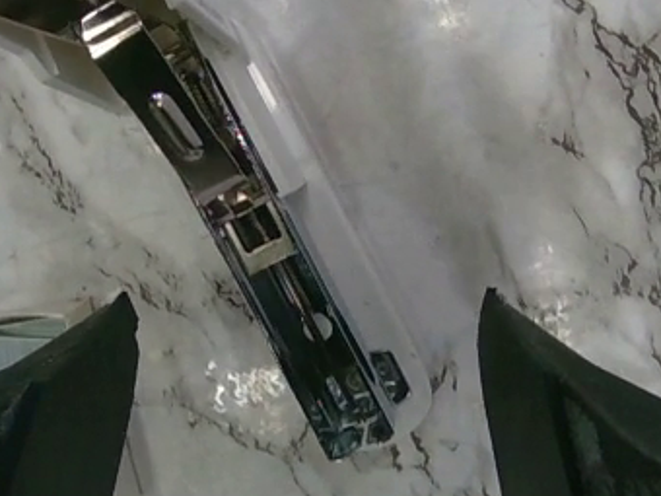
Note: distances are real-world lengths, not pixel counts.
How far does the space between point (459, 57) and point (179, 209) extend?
74mm

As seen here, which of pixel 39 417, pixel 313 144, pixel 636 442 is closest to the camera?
pixel 636 442

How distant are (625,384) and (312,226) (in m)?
0.092

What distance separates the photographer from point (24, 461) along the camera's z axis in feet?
0.310

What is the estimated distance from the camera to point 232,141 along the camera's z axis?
0.141m

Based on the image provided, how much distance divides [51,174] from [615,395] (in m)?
0.139

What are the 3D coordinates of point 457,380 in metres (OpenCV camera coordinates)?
(0.030, 0.031, 0.183)

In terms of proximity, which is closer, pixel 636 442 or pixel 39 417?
pixel 636 442

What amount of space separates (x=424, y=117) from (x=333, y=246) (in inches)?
1.43

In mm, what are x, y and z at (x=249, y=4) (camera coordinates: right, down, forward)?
(-18, -55, 170)

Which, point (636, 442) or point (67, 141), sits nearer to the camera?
point (636, 442)

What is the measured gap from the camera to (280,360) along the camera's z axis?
0.514 feet

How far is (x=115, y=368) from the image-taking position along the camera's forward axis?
13.3cm

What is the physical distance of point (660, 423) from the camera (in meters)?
0.087

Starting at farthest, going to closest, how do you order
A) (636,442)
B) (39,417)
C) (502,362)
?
1. (502,362)
2. (39,417)
3. (636,442)

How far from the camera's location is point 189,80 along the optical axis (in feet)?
0.438

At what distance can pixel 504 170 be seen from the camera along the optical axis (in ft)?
0.565

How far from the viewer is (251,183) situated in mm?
146

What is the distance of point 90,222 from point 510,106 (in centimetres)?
10.2

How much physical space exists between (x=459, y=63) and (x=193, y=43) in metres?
0.064

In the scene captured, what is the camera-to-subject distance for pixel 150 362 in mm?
190

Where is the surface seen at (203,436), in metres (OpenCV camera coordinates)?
(-0.032, 0.047, 0.193)

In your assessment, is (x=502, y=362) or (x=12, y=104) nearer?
(x=502, y=362)
